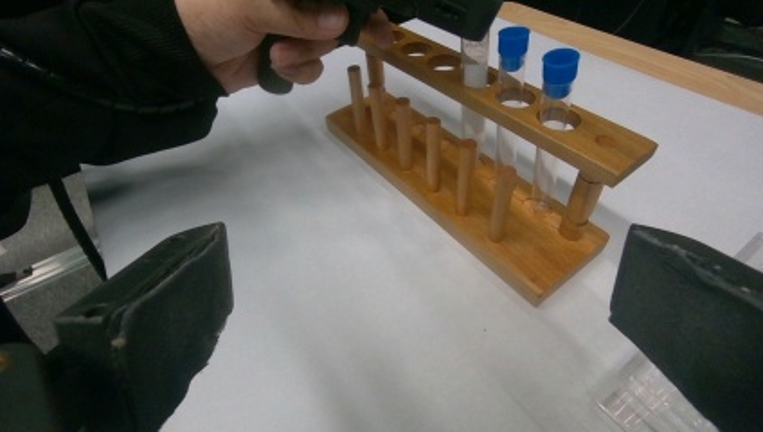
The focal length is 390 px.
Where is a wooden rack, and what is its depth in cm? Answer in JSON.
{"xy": [533, 245], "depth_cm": 24.2}
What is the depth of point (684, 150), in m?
0.309
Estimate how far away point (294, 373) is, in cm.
21.6
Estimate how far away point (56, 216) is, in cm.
128.8
